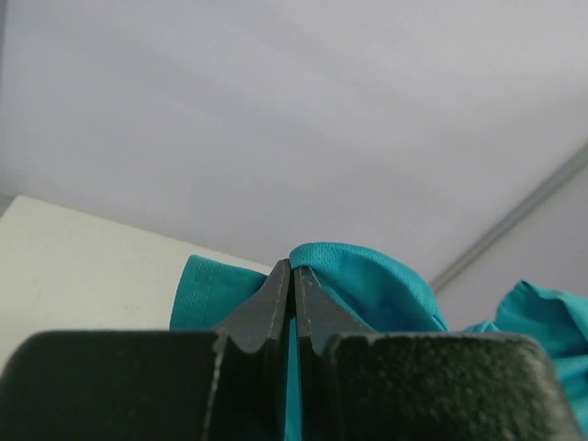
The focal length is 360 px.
I need to know if the spot at pixel <415, 169> is closer than 10 inches to the camera. Return a boolean. false
What depth does the camera see the spot at pixel <270, 147> at? (in inches) 30.2
If I'm looking through this camera, how far away is the spot at pixel <460, 314>? (in inches) 42.4
Report the depth value at the spot at pixel <249, 423>. (in inches) 2.0
how far away is the spot at pixel <224, 93> from the camera in this shot
(in inches) 26.6
Under 20 inches from the camera, the spot at pixel <82, 290>? Return a boolean. false
What is the direct line distance between the spot at pixel <249, 423> and the spot at pixel <165, 198>? (in inches) 32.4
More than 10 inches between the camera and the spot at pixel <165, 198>? Return a boolean. true
